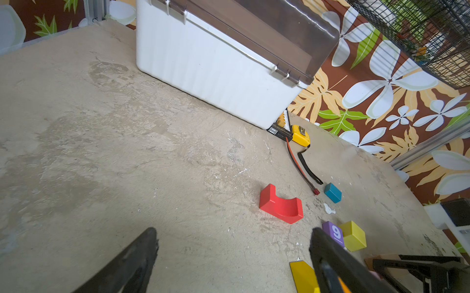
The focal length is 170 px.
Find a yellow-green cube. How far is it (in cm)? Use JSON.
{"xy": [353, 233], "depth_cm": 27.5}
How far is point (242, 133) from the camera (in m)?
0.359
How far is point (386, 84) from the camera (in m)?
0.533
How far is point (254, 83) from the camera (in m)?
0.318
